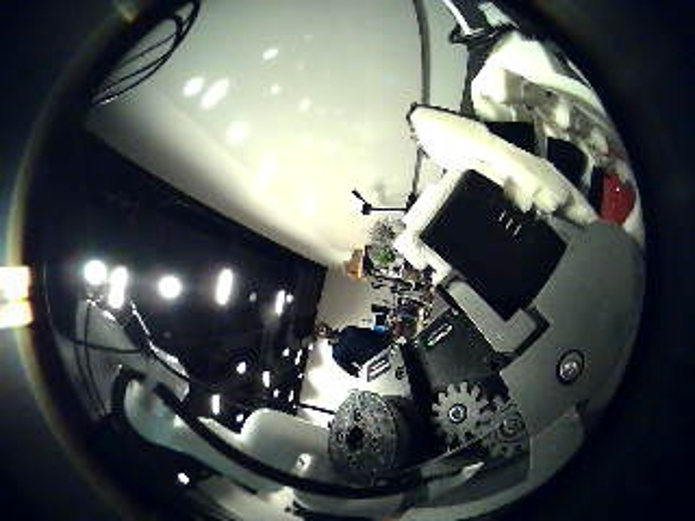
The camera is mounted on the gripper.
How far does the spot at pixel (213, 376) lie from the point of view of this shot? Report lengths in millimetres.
2549 mm

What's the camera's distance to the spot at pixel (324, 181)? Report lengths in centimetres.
123.4 cm

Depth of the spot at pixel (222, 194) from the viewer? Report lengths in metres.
1.810 m

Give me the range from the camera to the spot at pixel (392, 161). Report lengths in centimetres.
87.1 cm

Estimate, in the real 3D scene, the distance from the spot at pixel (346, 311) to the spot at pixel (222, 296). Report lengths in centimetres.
491.8 cm

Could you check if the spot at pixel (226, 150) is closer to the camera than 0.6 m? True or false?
false

